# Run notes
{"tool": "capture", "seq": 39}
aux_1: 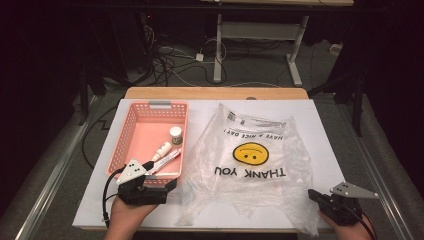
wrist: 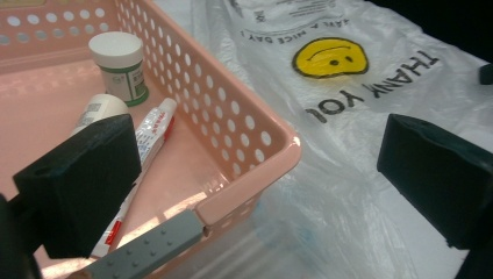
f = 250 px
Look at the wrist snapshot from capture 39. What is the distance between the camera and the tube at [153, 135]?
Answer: It's about 198mm away.
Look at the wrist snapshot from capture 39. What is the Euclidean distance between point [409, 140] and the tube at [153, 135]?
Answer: roughly 174mm
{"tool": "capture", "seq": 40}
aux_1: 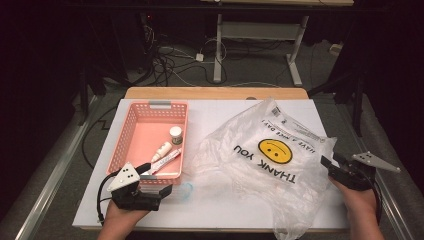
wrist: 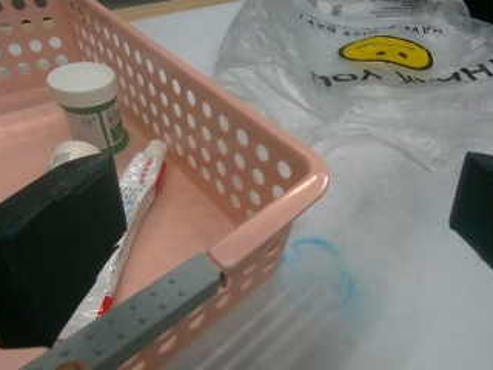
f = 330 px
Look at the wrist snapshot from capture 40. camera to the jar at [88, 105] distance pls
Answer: I'd say 222mm.
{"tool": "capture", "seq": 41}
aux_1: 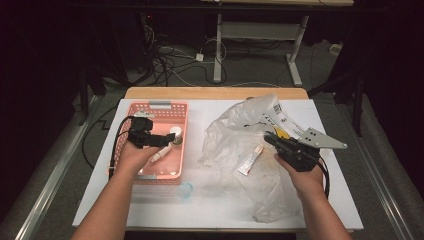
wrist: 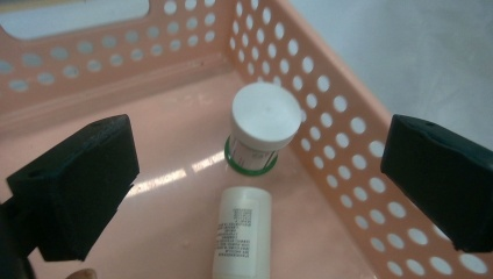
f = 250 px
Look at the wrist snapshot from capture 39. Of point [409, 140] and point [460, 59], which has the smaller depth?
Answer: Point [409, 140] is the nearer one.
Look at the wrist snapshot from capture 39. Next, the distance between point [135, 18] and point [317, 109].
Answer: Around 206mm.
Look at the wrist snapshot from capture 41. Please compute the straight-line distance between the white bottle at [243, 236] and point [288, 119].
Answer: The distance is about 68mm.
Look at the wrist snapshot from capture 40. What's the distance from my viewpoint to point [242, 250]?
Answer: It's roughly 107mm from the lens.
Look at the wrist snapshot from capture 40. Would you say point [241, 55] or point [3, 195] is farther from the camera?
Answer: Farther: point [241, 55]
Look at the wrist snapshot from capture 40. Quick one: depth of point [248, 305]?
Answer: 177mm, roughly.
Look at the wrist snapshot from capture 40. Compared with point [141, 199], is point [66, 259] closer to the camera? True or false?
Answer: true
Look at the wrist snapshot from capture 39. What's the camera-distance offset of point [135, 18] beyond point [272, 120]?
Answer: by 101mm
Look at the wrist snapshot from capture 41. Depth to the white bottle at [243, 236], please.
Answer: Roughly 131mm.
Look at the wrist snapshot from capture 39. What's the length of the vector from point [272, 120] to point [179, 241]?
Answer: About 78mm apart.
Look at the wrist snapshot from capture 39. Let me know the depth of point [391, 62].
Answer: Point [391, 62] sits about 378mm away.
